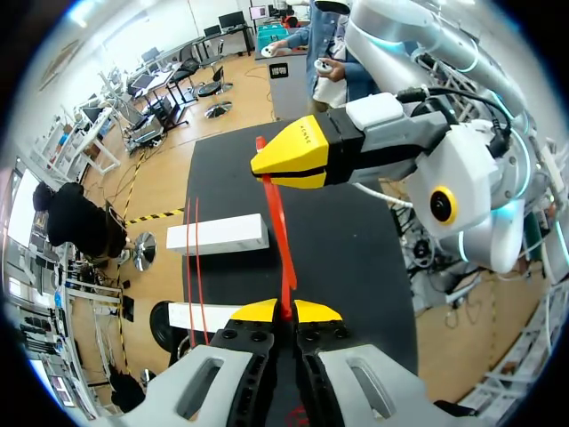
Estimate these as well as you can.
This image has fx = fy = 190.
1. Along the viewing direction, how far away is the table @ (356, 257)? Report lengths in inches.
20.1 inches.
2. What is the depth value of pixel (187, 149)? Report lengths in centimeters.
180.5 centimeters.
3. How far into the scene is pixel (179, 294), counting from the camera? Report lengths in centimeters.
123.6 centimeters.
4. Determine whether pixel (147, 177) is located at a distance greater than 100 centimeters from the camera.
Yes.
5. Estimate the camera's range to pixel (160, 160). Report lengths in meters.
1.798 meters.
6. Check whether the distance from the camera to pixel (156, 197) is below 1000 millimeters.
No.
